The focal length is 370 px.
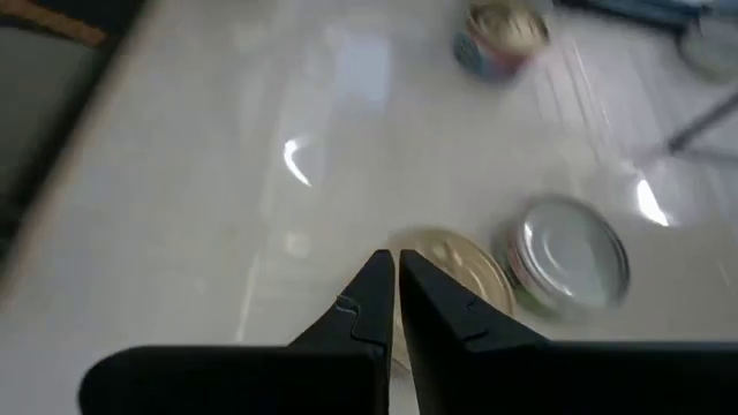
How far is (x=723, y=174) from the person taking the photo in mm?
379

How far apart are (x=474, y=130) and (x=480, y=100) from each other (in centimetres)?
4.2

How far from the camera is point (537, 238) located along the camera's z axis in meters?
0.252

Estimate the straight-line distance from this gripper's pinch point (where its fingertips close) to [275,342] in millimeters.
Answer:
139

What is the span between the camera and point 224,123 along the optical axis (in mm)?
286

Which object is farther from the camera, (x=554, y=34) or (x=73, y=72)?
(x=554, y=34)

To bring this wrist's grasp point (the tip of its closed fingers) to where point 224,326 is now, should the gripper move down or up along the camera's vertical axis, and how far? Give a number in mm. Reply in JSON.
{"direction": "down", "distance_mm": 51}

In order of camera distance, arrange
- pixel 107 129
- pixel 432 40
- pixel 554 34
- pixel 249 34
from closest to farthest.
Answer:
pixel 107 129
pixel 249 34
pixel 432 40
pixel 554 34

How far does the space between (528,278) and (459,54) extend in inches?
9.63

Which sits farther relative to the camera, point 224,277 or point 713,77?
point 713,77

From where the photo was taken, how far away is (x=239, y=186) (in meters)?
0.262

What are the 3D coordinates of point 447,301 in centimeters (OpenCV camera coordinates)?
(1.6, 1.8, 7.3)

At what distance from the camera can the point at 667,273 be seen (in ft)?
0.988

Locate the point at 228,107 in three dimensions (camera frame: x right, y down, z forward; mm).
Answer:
(-108, -78, 295)

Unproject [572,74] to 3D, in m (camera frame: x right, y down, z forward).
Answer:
(0.231, -0.148, 0.414)

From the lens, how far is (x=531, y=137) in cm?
34.8

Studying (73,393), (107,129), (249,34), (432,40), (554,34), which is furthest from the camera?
(554,34)

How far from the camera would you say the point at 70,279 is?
21.1 cm

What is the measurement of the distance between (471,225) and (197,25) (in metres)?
0.297

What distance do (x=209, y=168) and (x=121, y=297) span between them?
99 millimetres

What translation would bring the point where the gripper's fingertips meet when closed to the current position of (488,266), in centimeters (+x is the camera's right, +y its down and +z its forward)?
(6.5, 1.9, 12.1)

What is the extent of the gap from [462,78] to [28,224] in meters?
0.362

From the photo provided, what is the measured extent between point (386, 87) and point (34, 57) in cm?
27.9

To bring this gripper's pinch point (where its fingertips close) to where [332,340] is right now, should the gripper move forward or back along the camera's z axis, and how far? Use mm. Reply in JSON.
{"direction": "back", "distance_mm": 50}

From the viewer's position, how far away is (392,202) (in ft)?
0.923

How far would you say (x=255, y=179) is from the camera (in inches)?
10.53

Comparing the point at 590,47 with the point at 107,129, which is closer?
the point at 107,129
